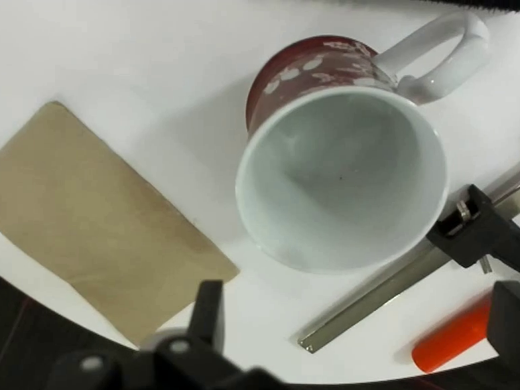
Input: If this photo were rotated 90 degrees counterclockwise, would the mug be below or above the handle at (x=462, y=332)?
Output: Below
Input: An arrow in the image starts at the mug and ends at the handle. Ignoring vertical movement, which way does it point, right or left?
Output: Right
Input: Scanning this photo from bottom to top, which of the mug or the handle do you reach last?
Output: The mug
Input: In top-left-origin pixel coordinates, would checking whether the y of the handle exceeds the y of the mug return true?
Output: Yes
